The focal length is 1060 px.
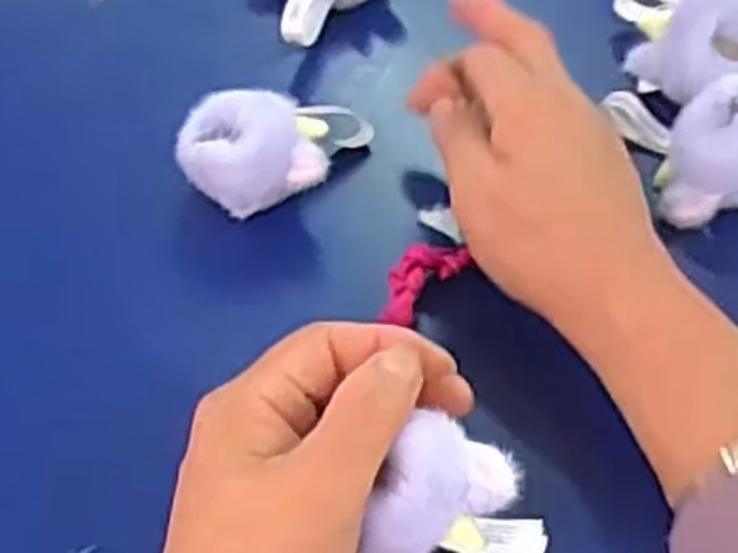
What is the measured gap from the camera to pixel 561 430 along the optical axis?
0.41m

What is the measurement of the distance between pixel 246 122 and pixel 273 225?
0.157 ft

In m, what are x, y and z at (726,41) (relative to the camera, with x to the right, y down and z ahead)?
(0.158, -0.104, 0.480)

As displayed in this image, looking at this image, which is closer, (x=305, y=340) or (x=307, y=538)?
(x=307, y=538)

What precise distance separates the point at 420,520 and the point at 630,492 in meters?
0.11

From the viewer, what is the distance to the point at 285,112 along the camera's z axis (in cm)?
44.6

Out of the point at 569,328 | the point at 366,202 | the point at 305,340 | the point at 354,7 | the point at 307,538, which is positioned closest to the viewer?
the point at 307,538

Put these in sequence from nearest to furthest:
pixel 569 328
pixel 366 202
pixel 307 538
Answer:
pixel 307 538
pixel 569 328
pixel 366 202

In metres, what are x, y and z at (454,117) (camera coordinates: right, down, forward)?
(0.034, -0.064, 0.431)

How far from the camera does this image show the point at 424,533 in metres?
0.32

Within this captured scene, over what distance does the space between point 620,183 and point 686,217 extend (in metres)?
0.06

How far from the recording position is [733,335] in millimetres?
373

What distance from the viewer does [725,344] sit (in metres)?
0.37

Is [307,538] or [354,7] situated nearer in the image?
[307,538]

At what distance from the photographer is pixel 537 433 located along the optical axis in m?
0.41

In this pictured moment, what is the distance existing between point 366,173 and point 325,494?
0.671ft

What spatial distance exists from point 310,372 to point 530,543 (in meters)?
0.09

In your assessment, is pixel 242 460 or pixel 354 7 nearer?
pixel 242 460

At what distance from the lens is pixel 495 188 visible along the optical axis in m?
0.40

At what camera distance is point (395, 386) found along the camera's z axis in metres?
0.33

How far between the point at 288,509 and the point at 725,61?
296mm

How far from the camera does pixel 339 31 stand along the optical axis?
1.723ft

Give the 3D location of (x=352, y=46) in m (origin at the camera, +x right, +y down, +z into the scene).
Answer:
(-0.008, -0.112, 0.523)
